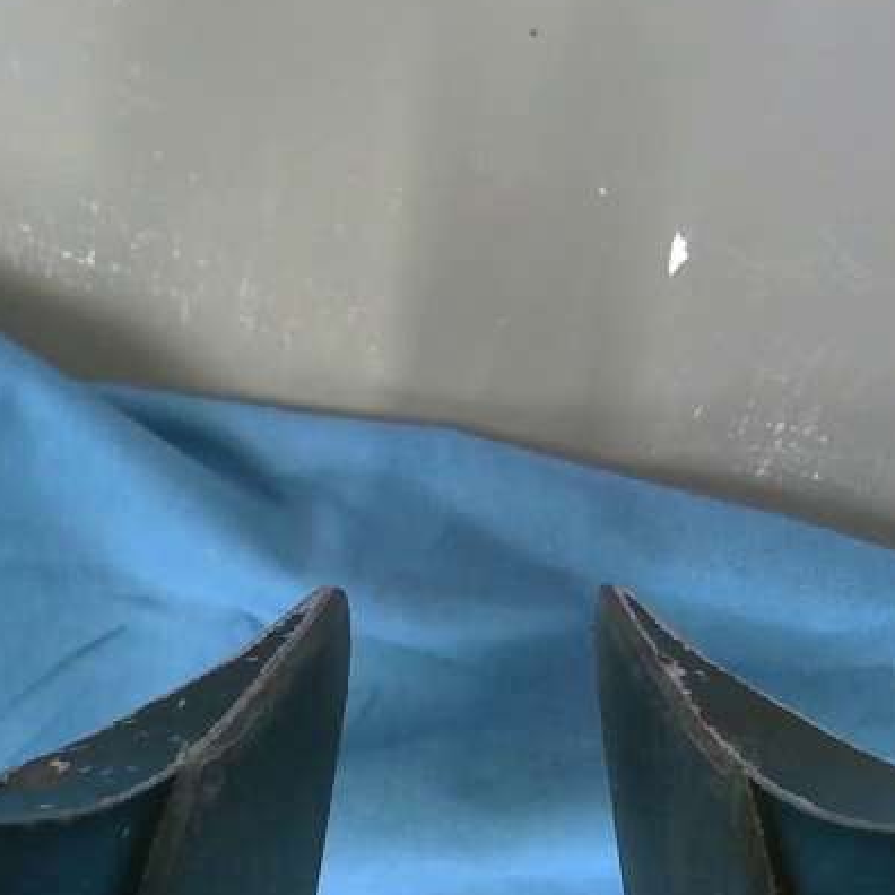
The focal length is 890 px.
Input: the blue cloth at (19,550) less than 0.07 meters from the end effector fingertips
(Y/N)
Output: N
